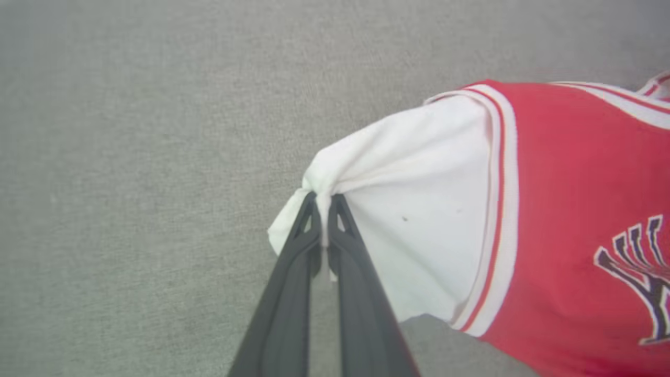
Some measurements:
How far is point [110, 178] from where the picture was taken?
178 mm
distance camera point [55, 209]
171 mm
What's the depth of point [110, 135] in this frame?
188 mm
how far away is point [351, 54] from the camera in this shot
216 mm
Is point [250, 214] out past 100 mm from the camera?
yes
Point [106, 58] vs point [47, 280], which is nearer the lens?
point [47, 280]
